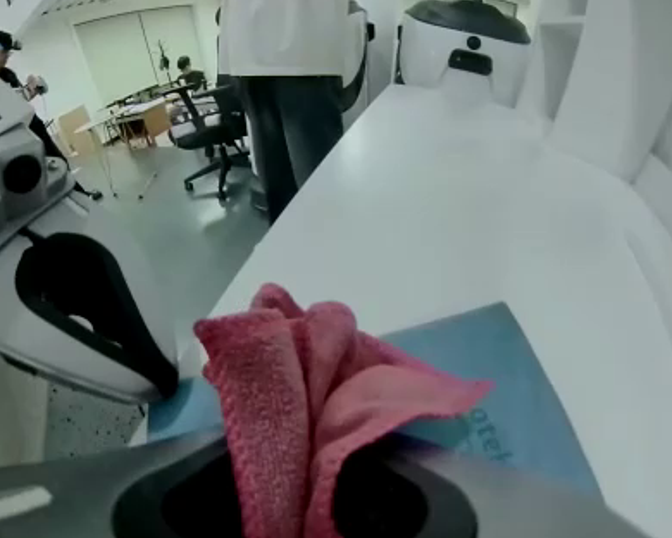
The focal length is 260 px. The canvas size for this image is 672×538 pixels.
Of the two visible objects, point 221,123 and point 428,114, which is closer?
point 428,114

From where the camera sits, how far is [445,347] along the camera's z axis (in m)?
0.136

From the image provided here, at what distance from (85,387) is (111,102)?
19.205ft

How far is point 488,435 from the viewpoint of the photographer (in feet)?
0.335

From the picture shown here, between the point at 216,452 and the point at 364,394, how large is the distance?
58mm

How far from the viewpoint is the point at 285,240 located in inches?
7.78

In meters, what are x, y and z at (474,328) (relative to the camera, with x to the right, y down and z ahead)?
(0.083, 0.034, 0.144)

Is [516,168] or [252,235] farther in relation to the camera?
[252,235]

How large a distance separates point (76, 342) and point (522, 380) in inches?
8.55

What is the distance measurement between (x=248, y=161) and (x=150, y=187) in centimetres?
90.2

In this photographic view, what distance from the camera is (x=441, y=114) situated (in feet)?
1.517

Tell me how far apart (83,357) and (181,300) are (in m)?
1.164

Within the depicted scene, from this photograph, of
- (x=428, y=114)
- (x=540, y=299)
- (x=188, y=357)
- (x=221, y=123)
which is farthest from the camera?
(x=221, y=123)

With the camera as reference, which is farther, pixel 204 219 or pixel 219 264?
pixel 204 219

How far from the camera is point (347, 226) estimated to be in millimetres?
209

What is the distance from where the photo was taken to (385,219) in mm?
217

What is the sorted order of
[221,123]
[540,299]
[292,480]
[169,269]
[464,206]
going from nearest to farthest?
1. [292,480]
2. [540,299]
3. [464,206]
4. [169,269]
5. [221,123]

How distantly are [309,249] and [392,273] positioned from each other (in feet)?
0.204

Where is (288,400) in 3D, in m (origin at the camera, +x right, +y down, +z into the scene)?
(-0.014, 0.042, 0.075)

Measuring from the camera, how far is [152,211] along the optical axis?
5.121 feet

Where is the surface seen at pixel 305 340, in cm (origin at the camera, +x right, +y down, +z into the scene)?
(-1.2, 2.9, 10.1)

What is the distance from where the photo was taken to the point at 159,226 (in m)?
1.436

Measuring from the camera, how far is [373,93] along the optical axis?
1310 millimetres
